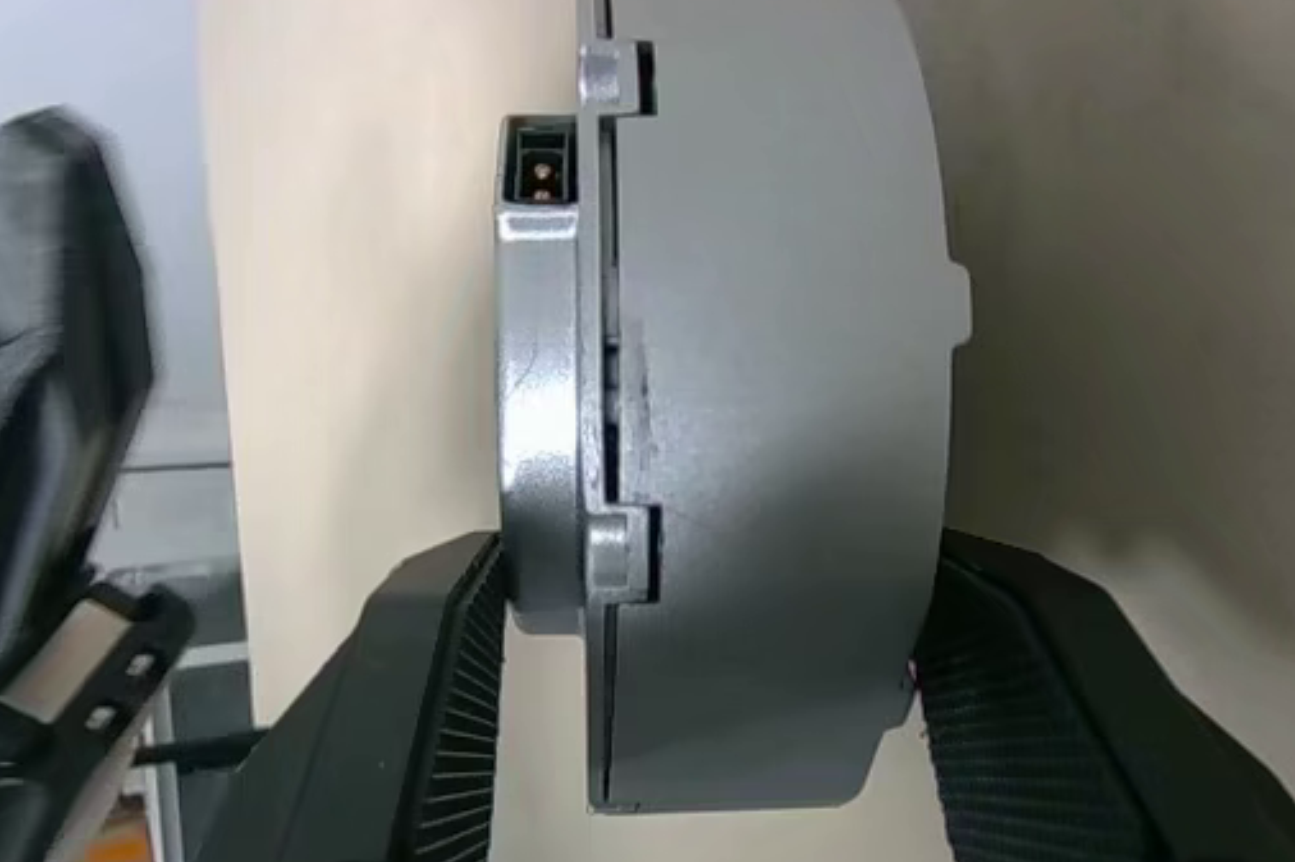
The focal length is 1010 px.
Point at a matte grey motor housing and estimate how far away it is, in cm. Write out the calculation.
Location: (735, 303)
Opposite edges: (501, 379), (948, 371)
Apparent size = sqrt((948 - 501)^2 + (379 - 371)^2) = 447 px
Real size: about 3.7 cm
Depth = focal length * real size / apparent size = 1010 * 3.7 / 447 = 8.4 cm
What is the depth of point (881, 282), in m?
0.078
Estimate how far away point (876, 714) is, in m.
0.089
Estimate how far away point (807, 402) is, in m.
0.078
